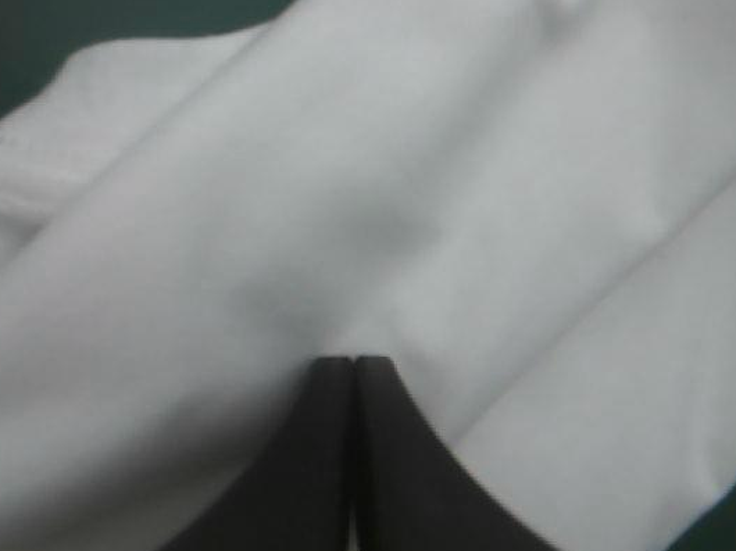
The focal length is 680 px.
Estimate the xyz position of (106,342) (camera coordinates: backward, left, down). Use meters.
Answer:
(-0.108, 0.041, 0.010)

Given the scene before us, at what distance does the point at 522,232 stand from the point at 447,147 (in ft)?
0.071

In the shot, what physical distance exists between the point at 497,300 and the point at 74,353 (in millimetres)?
72

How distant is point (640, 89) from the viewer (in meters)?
0.134

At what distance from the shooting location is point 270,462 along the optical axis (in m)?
0.084

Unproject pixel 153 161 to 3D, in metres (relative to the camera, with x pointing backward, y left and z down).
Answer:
(-0.109, 0.034, -0.018)

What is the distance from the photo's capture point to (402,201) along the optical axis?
11.9 centimetres

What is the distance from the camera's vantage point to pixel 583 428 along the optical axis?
13.8cm

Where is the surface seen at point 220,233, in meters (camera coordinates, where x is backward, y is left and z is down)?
(-0.112, 0.024, -0.007)

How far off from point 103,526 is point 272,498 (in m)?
0.053

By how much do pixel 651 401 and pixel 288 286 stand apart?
0.257 feet

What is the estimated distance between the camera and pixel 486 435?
13.3cm

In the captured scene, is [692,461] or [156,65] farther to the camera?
[692,461]

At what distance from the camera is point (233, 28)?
11.2 centimetres

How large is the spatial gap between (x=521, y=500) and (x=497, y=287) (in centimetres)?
4.2

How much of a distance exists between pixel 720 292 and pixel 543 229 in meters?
0.045

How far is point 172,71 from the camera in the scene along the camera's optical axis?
0.110 metres

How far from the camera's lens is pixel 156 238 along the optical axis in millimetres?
109

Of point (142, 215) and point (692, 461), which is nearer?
point (142, 215)

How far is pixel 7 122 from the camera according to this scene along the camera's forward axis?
104 millimetres
